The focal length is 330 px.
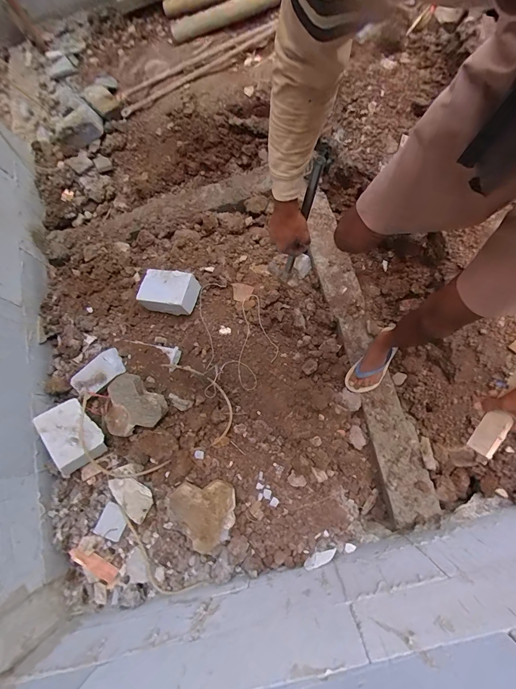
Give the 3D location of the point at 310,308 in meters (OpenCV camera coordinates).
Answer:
(0.206, -0.141, 1.278)

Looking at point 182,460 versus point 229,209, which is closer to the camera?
point 182,460

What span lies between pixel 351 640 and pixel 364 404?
2.194ft

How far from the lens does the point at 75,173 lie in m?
1.464

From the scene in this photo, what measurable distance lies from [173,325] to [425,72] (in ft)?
4.387

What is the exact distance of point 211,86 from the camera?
1.402 m

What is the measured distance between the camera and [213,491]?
983 mm

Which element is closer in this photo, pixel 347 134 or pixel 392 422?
pixel 392 422

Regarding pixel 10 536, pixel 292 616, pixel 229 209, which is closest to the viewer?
pixel 292 616

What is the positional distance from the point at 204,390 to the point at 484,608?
86.2cm

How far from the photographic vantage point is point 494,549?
78.7 centimetres

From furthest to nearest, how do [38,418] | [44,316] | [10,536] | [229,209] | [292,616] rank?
1. [229,209]
2. [44,316]
3. [38,418]
4. [10,536]
5. [292,616]

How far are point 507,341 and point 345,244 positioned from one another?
26.53 inches

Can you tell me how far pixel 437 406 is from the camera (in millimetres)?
1113

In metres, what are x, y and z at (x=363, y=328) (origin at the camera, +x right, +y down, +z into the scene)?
(0.394, -0.061, 1.223)

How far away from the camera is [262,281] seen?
1297 mm

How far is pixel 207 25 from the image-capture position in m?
1.521

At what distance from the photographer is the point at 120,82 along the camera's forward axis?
5.274 ft

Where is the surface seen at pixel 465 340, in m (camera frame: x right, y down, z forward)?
(0.669, -0.013, 1.049)

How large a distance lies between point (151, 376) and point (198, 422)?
222mm

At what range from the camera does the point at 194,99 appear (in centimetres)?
143.1

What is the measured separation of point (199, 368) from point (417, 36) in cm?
150.4

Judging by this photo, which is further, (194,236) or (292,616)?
(194,236)
